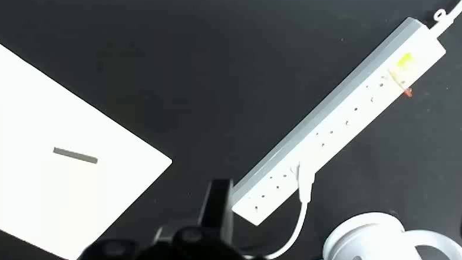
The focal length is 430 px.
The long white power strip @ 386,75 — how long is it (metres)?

0.338 metres

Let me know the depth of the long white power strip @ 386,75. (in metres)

0.518 metres

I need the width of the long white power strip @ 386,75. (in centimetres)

6.3 centimetres

